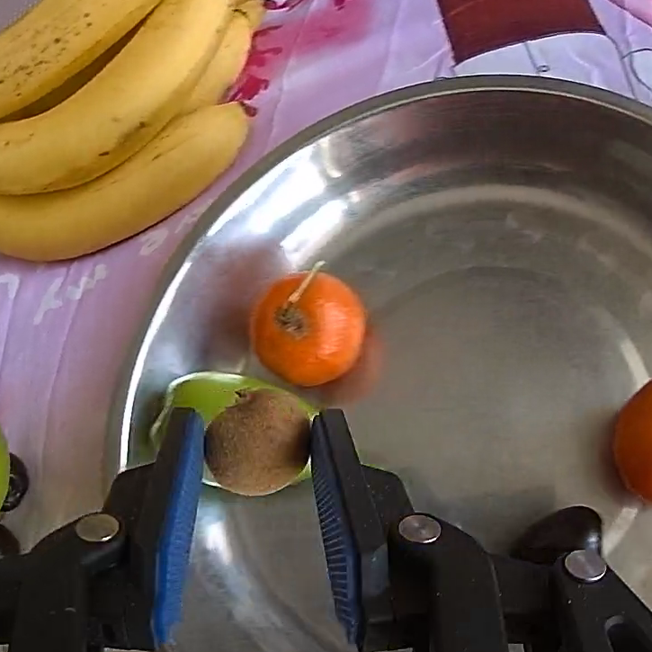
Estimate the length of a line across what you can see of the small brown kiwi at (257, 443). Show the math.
Actual size: about 2.5 cm
Edge pixels: (257, 389), (257, 495)
Apparent size = 495 - 389 = 106 px
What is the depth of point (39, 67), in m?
0.208
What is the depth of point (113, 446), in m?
0.168
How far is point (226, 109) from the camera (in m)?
0.243
